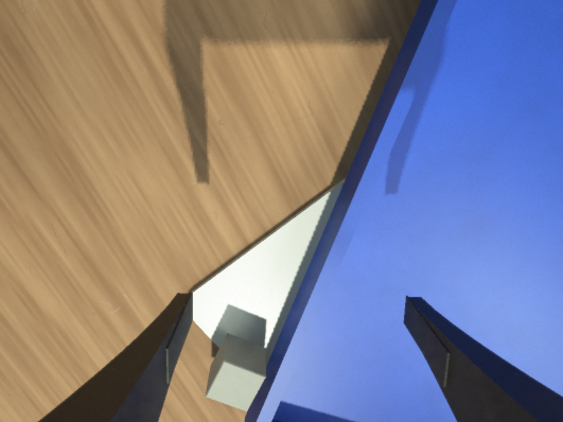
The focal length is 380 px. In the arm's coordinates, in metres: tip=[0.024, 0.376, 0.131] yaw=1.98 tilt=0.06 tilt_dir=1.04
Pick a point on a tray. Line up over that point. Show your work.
Tray: at (470, 198)
Going straight down, the gripper lands at: (289, 256)
Gap right in the picture ≈ 0.080 m
Gap up in the picture ≈ 0.029 m
Picture right, in the arm's axes = (cos(yaw), sin(yaw)) = (cos(1.98), sin(1.98)) = (-0.398, 0.917)
Picture up, in the arm's axes = (-sin(yaw), cos(yaw)) = (-0.917, -0.398)
Move = gap right × picture right + gap up × picture up = 0.080 × (-0.398, 0.917) + 0.029 × (-0.917, -0.398) = (-0.058, 0.062) m
Goal = tip + move = (0.024, 0.376) + (-0.058, 0.062) = (-0.034, 0.438) m
Length of the move = √((-0.058)² + 0.062²) = 0.085 m
Lined up to begin with (within 0.02 m)? 0.085 ≥ 0.02, so no
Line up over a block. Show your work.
Block: at (236, 372)
Going straight down, the gripper lands at: (289, 256)
Gap right in the picture ≈ -0.023 m
Gap up in the picture ≈ -0.046 m
Picture right, in the arm's axes = (cos(yaw), sin(yaw)) = (cos(1.98), sin(1.98)) = (-0.398, 0.917)
Picture up, in the arm's axes = (-sin(yaw), cos(yaw)) = (-0.917, -0.398)
Move = gap right × picture right + gap up × picture up = -0.023 × (-0.398, 0.917) + (-0.046) × (-0.917, -0.398) = (0.051, -0.003) m
Goal = tip + move = (0.024, 0.376) + (0.051, -0.003) = (0.075, 0.373) m
Length of the move = √(0.051² + (-0.003)²) = 0.051 m
Lined up to begin with (within 0.02 m)? 0.051 ≥ 0.02, so no
